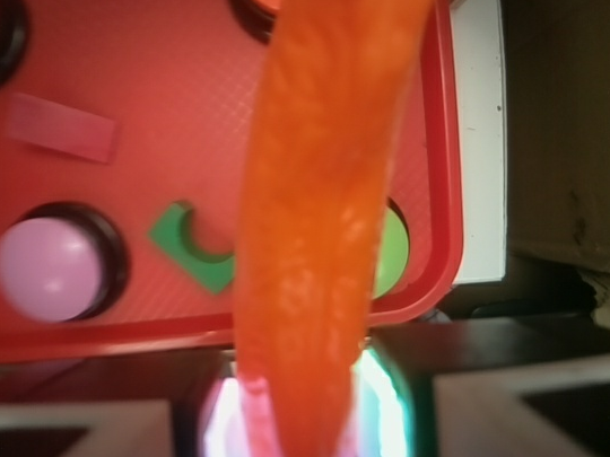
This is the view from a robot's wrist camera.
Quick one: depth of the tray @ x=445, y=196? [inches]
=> The tray @ x=445, y=196 lies at roughly 9.7 in from the camera.
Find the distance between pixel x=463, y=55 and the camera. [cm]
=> The camera sees pixel x=463, y=55 at a depth of 25.7 cm.
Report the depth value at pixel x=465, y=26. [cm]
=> In camera coordinates, pixel x=465, y=26 has a depth of 25.4 cm.
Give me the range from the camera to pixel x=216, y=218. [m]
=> Measured from the camera, pixel x=216, y=218 is 0.251 m away.
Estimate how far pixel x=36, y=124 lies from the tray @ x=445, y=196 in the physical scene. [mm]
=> The tray @ x=445, y=196 and pixel x=36, y=124 are 269 mm apart.
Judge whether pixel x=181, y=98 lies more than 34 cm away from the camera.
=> no
